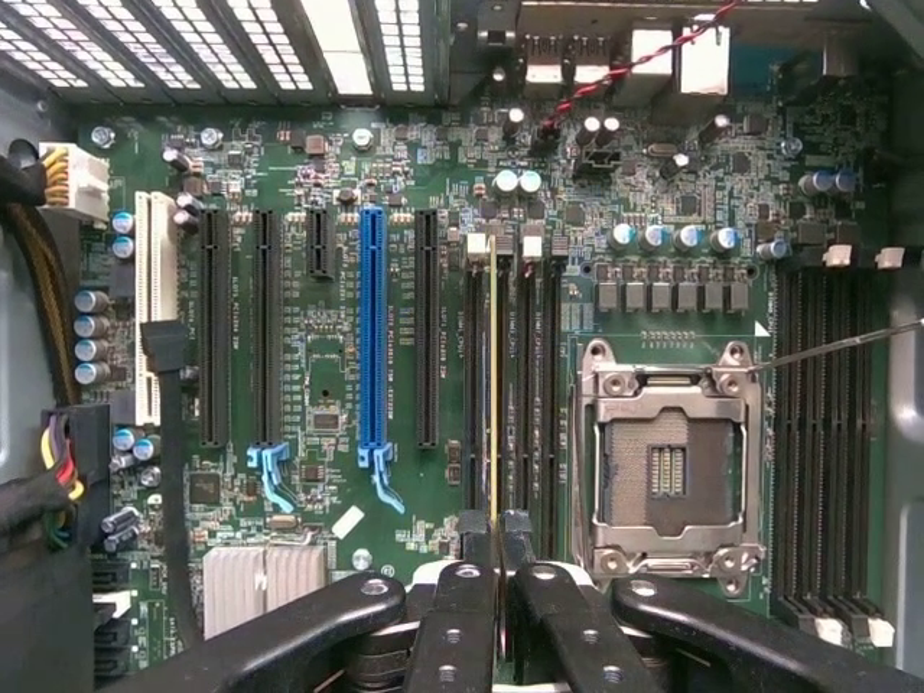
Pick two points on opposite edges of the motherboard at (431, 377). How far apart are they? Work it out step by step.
Actual size ≈ 32.2 cm
Edges: (84, 391), (884, 359)
Apparent size = √((884 - 84)² + (391 - 359)²) = 801 px
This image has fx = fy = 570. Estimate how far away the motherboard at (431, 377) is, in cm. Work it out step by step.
Distance from the camera = focal length · actual size / apparent size = 570 · 32.2 / 801 = 22.9 cm
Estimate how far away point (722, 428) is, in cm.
22.6
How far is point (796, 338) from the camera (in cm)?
22.7
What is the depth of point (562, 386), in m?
0.23
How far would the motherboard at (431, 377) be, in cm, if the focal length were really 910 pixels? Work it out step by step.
Distance from the camera = focal length · actual size / apparent size = 910 · 32.2 / 801 = 36.6 cm
